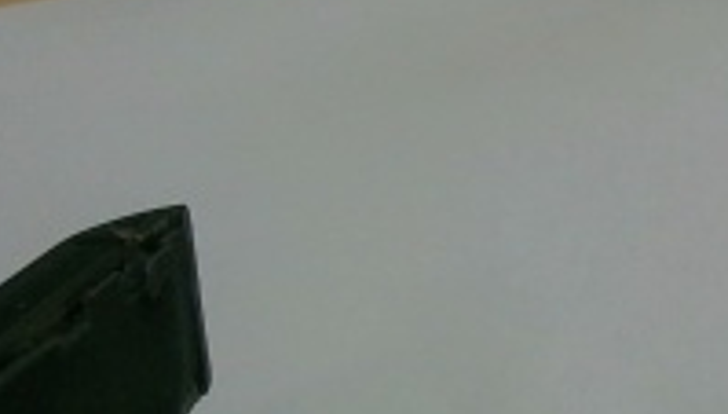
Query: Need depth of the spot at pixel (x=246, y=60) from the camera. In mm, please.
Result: 334 mm
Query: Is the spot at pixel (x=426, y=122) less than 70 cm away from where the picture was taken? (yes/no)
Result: Yes
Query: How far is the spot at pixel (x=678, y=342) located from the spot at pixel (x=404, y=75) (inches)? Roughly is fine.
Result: 6 in
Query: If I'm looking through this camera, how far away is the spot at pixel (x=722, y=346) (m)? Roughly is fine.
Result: 0.19 m
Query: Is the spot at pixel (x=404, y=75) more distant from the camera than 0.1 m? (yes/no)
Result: Yes
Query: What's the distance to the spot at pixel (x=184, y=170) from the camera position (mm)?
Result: 277 mm
